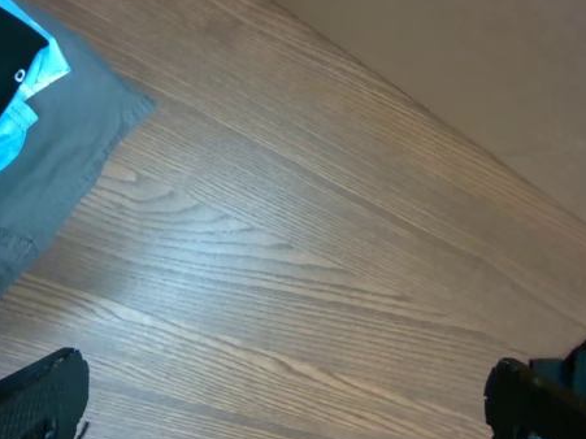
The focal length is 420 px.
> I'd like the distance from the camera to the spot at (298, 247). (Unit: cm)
In camera coordinates, the spot at (298, 247) has a depth of 49.2 cm.
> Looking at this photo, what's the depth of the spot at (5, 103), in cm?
The spot at (5, 103) is at a depth of 29.2 cm.
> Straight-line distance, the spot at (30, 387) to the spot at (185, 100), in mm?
A string stretched from the spot at (30, 387) to the spot at (185, 100) would measure 404 mm.
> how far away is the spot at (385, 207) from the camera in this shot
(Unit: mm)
In camera coordinates, the spot at (385, 207) has a depth of 553 mm.
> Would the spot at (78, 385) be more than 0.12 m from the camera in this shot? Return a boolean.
False
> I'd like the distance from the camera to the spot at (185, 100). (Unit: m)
The spot at (185, 100) has a depth from the camera of 0.442 m.
